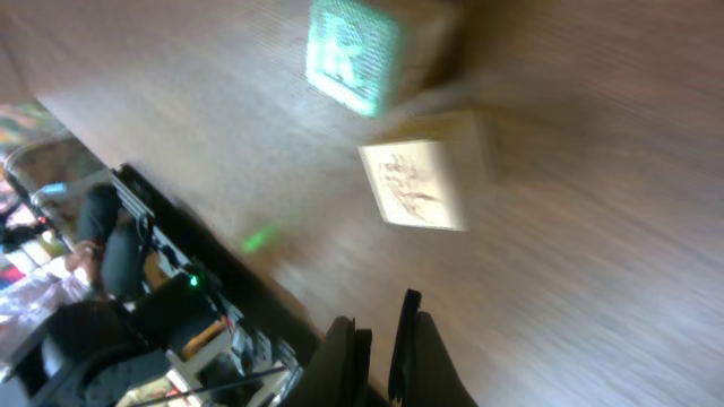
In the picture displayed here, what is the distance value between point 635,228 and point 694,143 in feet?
0.099

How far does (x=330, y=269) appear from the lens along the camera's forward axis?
0.250m

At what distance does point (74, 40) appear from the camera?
365 mm

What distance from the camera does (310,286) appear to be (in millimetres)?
285

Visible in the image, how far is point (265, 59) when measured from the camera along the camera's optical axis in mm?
186

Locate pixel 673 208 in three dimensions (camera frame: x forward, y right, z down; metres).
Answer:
(0.102, 0.088, 0.002)

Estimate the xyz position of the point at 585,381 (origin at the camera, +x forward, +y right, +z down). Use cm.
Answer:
(15.4, 9.6, 7.6)

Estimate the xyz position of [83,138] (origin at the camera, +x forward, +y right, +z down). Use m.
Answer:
(0.558, -0.423, -0.098)

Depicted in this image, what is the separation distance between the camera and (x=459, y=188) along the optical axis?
12.4 cm

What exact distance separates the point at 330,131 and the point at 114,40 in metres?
0.241

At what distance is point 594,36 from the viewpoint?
95 millimetres

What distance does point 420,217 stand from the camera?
0.130 meters

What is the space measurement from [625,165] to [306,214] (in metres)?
0.172

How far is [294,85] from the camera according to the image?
0.181m

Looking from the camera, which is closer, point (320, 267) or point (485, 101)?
point (485, 101)

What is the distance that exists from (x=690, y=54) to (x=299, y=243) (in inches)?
8.77

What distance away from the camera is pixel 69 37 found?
0.368 metres

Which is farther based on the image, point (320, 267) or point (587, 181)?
point (320, 267)

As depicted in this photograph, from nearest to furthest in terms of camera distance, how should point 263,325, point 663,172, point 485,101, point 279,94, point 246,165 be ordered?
point 663,172 → point 485,101 → point 279,94 → point 246,165 → point 263,325

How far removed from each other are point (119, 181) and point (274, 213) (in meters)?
0.305

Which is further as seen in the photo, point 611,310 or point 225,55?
point 225,55

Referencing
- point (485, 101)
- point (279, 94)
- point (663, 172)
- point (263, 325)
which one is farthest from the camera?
point (263, 325)

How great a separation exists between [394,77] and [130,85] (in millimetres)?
311
